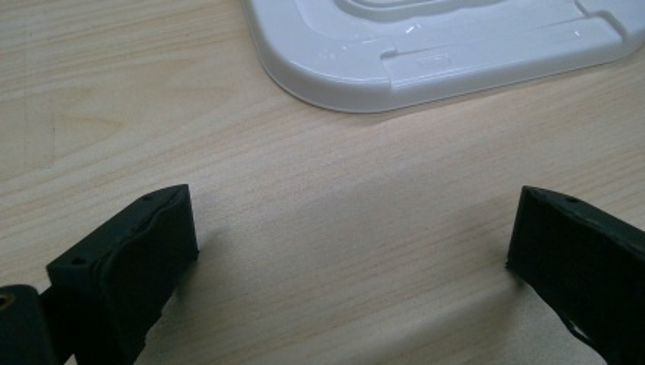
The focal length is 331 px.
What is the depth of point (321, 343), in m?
0.088
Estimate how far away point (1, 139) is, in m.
0.118
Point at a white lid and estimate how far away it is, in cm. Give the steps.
Position in the image: (424, 46)
Edge pixels: (259, 57), (624, 57)
Size in pixels = 624 - 259 = 365 px
Actual size ≈ 14.3 cm
Distance from the camera = focal length · actual size / size in pixels = 331 · 14.3 / 365 = 13.0 cm
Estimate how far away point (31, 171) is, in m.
0.112
